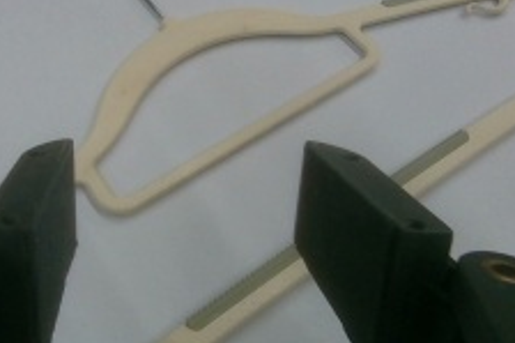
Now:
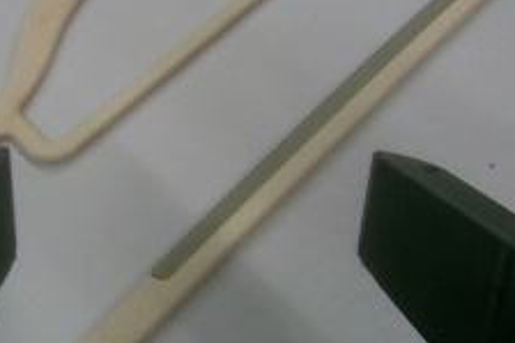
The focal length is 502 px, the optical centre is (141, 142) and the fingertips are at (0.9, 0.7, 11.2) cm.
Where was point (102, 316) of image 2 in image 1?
out of view
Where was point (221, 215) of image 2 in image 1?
[250, 286]
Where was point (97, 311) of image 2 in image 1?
out of view
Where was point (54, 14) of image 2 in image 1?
[133, 89]
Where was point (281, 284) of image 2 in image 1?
out of view
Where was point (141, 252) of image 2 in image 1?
[179, 304]
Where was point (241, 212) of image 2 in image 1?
[265, 287]
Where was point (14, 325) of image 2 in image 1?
out of view
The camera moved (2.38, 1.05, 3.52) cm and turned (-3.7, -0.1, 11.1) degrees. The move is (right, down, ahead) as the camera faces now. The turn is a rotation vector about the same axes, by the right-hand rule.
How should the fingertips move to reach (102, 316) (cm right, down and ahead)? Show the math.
Match in image 1: out of view, so can't triangulate
Estimated depth ≈ 14.2 cm
Right of the camera = (x - centre x) × depth / focal length = (102 - 141) × 14.2 / 502 = -1.1 cm
Down from the camera = (y - centre y) × depth / focal length = (316 - 142) × 14.2 / 502 = 4.9 cm
From the fingertips = (right, down, depth) - fingertips = (-1.1, 4.9, 14.2) - (0.9, 0.7, 11.2) = (-2.0, 4.2, 3.0) cm
Between the fingers? no
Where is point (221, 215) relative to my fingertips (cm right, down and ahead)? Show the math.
Match in image 1: (250, 286)
Lens distortion: small
With the camera's turn undone = (250, 286) rotated by (3.7, 0.1, -11.1) degrees = (272, 229)
Shift in x = 272 - 221 = 51 px
Pixels from centre = 272 - 141 = 131 px
Depth = (focal length × move right - pixels from centre × move ahead) / shift = (502 × 2.38 - 131 × 3.52) / 51 = (1194.76 - 461.12) / 51 = 733.64 / 51 = 14.4 cm
Right of the camera = (x - centre x) × depth / focal length = (221 - 141) × 14.4 / 502 = 2.3 cm
Down from the camera = (y - centre y) × depth / focal length = (215 - 142) × 14.4 / 502 = 2.1 cm
From the fingertips = (right, down, depth) - fingertips = (2.3, 2.1, 14.4) - (0.9, 0.7, 11.2) = (1.4, 1.4, 3.2) cm
Between the fingers? no
